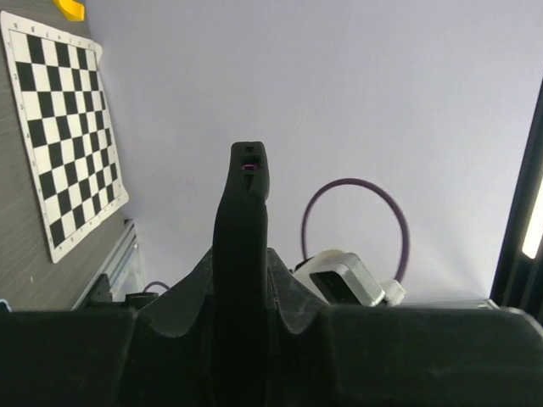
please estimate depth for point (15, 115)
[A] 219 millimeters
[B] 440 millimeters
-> [B] 440 millimeters
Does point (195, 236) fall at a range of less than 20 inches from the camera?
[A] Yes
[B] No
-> [B] No
